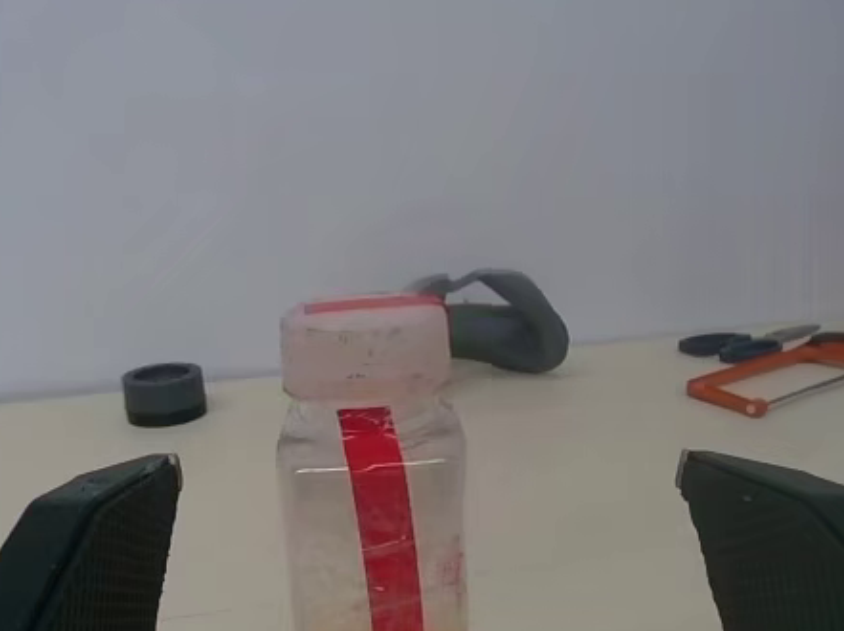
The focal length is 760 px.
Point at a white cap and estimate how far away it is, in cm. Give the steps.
Position in the image: (376, 347)
Opposite edges: (282, 348), (448, 348)
Span in pixels = 448 - 282 = 166 px
Physical span ≈ 3.5 cm
Distance from the camera = focal length * physical span / span in pixels = 760 * 3.5 / 166 = 16.0 cm
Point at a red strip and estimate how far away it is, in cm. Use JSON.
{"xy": [372, 442], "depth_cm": 15.7}
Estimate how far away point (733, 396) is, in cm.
53.9
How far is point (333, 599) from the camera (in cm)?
16.4
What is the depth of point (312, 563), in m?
0.163
